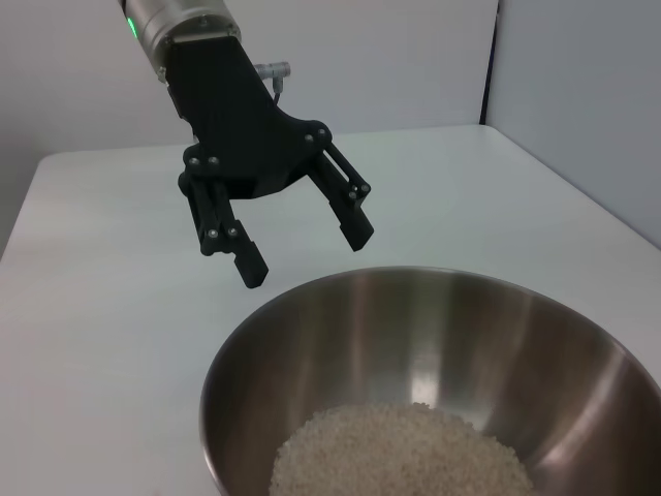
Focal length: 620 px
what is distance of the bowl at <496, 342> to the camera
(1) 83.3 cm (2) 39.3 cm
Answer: 2
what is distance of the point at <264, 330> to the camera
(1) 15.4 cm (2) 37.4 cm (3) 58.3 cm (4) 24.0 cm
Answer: 2
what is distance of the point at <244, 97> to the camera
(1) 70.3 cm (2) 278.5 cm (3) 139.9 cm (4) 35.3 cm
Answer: 4
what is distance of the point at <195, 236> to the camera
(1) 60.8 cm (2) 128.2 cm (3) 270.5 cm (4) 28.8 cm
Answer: 1
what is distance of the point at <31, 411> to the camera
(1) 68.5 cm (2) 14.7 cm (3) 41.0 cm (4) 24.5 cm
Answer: 3
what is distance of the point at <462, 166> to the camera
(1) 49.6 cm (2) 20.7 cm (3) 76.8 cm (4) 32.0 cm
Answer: 3
